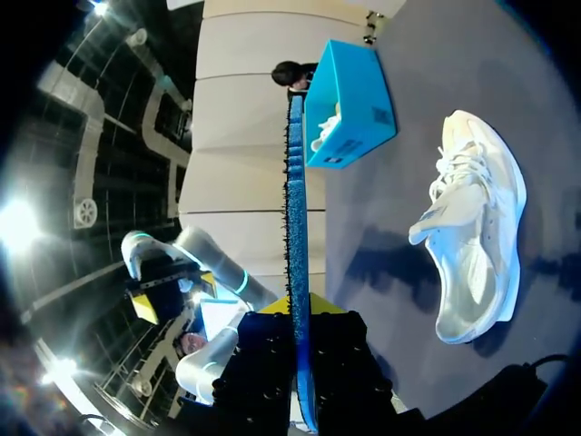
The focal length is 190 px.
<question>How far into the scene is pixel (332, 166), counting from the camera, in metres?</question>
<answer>0.684 m.</answer>
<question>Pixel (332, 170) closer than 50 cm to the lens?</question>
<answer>Nope.</answer>
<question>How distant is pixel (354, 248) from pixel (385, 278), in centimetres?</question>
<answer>19.7 cm.</answer>
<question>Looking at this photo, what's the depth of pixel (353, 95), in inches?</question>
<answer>13.4 in.</answer>
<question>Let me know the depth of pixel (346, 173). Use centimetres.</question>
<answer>67.5 cm.</answer>
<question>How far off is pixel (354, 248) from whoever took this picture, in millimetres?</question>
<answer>627 mm.</answer>
